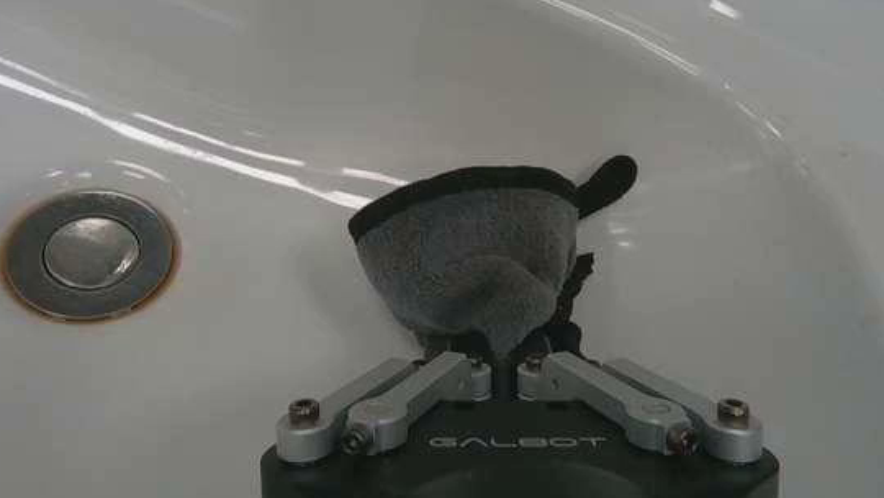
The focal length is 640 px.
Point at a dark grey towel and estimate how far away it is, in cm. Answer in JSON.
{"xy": [469, 253], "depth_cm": 19.7}
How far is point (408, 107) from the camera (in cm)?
26.2
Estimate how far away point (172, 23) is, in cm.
24.9
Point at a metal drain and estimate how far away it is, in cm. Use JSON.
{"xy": [87, 253], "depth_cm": 24.5}
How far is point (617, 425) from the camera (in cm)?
13.2
